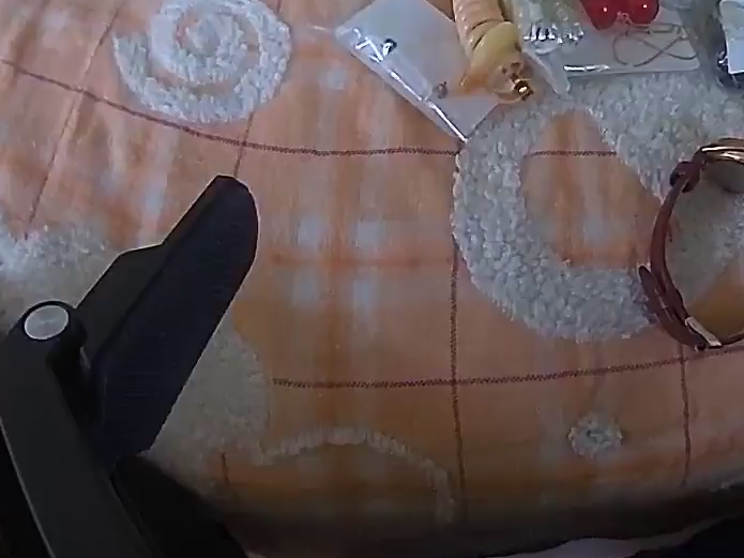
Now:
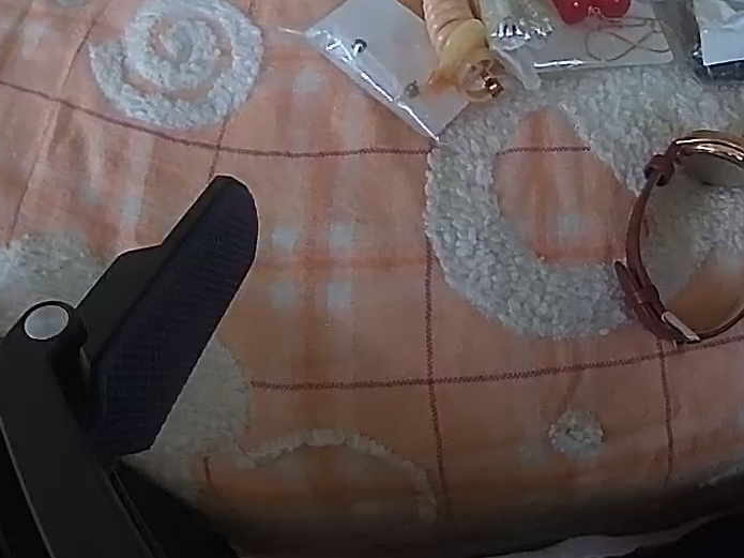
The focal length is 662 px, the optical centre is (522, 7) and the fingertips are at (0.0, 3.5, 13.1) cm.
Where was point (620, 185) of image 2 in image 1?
[645, 191]
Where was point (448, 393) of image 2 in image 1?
[470, 394]
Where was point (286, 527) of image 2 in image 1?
[299, 523]
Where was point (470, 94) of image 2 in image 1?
[500, 96]
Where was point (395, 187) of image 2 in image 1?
[422, 188]
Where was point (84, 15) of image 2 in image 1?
[106, 5]
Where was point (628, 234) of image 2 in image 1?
[653, 239]
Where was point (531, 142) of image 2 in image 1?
[558, 146]
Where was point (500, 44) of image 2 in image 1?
[532, 47]
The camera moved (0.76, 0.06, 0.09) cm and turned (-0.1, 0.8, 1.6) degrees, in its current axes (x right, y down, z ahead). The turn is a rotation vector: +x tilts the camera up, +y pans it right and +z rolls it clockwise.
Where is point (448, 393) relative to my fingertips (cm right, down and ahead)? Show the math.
Match in image 1: (470, 394)
Lens distortion: too large to triangulate
Depth by eye ≈ 17.9 cm
Right of the camera ≈ -2.3 cm
Down from the camera ≈ 12.0 cm
From the fingertips = (right, down, depth) - fingertips = (-2.3, 12.0, 17.9) - (0.0, 3.5, 13.1) = (-2.3, 8.5, 4.8) cm
Between the fingers? no
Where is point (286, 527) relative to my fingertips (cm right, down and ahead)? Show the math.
Match in image 1: (299, 523)
Lens distortion: too large to triangulate
Depth by eye ≈ 15.1 cm
Right of the camera ≈ -7.5 cm
Down from the camera ≈ 16.5 cm
From the fingertips = (right, down, depth) - fingertips = (-7.5, 16.5, 15.1) - (0.0, 3.5, 13.1) = (-7.5, 13.0, 2.0) cm
Between the fingers? no
